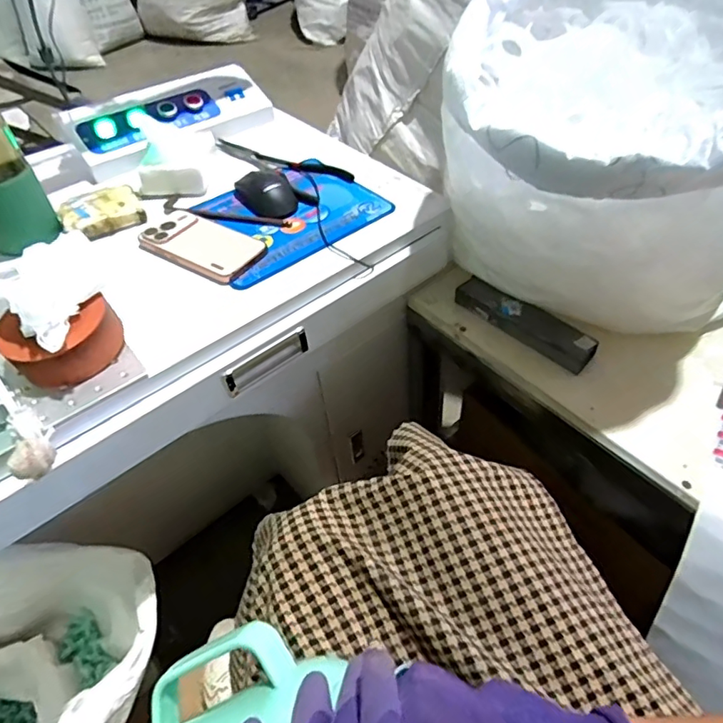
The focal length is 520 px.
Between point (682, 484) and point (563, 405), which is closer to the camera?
point (682, 484)

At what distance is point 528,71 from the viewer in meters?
0.59

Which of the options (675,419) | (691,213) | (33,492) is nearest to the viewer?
(691,213)

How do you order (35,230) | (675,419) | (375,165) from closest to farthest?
(675,419), (35,230), (375,165)

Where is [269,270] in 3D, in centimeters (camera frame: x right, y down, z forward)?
(-10.8, -11.0, 62.3)

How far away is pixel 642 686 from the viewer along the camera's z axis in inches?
16.63

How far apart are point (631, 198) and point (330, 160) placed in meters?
0.50

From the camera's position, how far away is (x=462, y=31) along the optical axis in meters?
0.53

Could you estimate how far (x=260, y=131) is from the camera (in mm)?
846

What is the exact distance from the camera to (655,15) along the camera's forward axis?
542 mm

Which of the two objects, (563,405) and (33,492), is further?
(563,405)

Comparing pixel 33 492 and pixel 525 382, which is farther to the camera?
pixel 525 382

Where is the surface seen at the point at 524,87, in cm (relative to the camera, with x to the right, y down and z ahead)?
(19.6, -33.0, 58.8)

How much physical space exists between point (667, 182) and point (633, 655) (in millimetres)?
398

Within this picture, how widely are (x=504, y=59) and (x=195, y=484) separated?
3.007 ft

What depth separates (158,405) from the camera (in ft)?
1.83

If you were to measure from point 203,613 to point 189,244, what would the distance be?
730 mm

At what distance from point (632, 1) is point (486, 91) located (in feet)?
0.70

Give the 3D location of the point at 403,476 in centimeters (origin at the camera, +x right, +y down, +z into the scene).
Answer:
(4.2, 11.0, 51.6)

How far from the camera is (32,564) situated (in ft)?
2.42

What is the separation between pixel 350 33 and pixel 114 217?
6.540 ft

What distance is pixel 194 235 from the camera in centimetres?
65.9

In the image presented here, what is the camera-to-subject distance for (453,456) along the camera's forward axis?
535 millimetres
